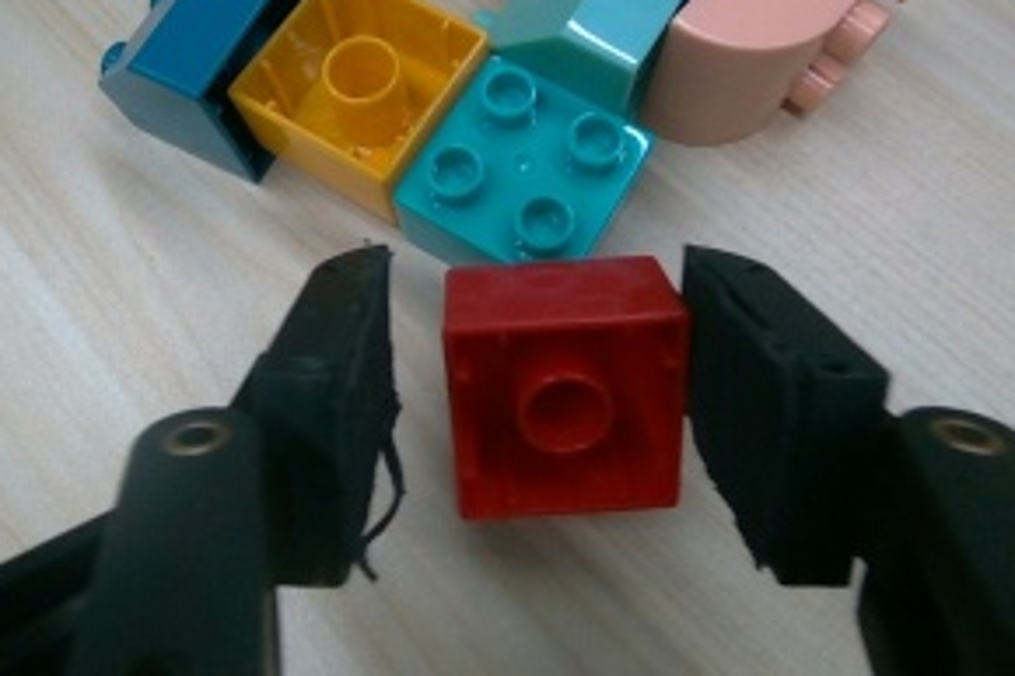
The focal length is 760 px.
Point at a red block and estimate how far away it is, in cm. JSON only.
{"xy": [561, 330], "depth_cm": 8.6}
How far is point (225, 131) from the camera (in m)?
0.127
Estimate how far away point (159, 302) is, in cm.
13.7
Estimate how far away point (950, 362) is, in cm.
12.9
